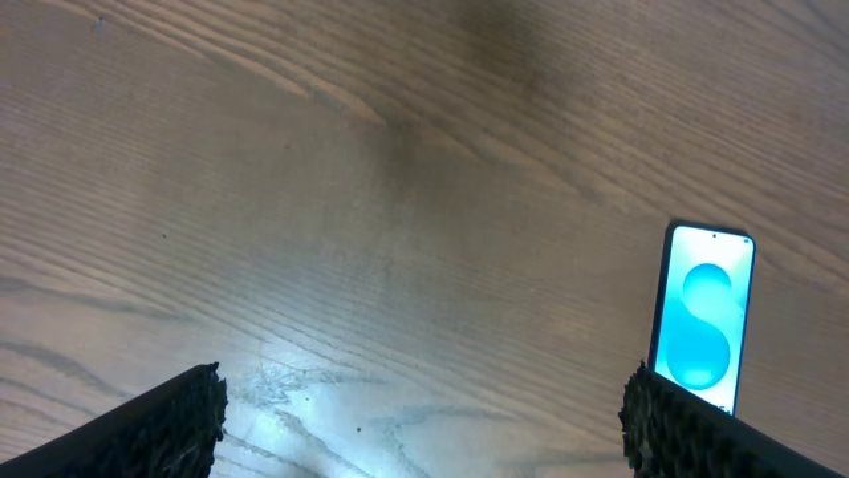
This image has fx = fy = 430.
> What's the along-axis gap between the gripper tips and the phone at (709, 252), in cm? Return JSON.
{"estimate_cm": 23.5}
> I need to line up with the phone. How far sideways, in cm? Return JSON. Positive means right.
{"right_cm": 22.7}
